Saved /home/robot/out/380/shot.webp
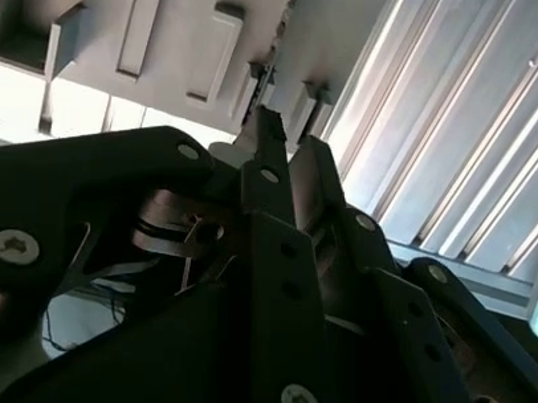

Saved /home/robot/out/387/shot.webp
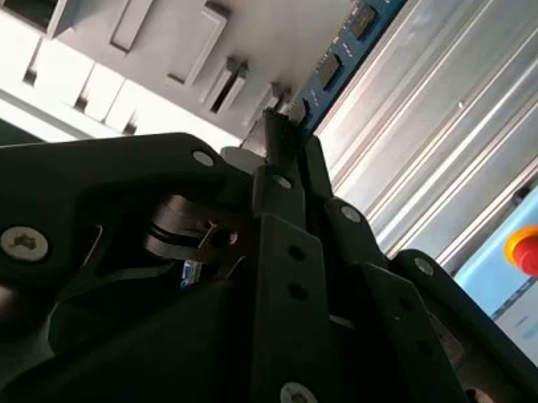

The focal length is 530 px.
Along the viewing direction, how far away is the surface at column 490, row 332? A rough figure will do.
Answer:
0.11 metres or so.
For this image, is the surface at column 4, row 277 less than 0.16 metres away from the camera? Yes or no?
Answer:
Yes.
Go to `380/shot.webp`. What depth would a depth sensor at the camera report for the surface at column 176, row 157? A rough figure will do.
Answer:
0.11 metres or so.
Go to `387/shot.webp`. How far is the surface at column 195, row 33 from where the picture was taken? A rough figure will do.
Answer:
That's 0.34 metres.
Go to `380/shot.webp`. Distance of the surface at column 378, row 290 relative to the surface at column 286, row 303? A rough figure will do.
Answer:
About 0.02 metres apart.
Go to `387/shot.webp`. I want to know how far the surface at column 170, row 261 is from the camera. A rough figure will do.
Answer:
Depth: 0.12 metres.
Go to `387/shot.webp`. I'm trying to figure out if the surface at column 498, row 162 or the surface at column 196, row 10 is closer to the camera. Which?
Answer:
Should be the surface at column 196, row 10.
